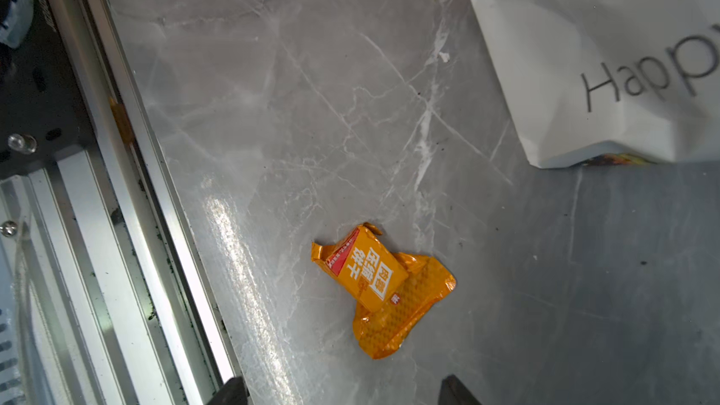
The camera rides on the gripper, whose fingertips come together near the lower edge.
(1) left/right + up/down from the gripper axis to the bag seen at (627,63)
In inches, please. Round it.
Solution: Right by 5 in, up by 4 in
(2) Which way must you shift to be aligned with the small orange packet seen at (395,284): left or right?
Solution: Right
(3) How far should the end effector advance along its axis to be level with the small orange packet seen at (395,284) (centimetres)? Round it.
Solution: 7 cm
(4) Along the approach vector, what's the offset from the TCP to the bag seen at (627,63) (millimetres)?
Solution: 81 mm
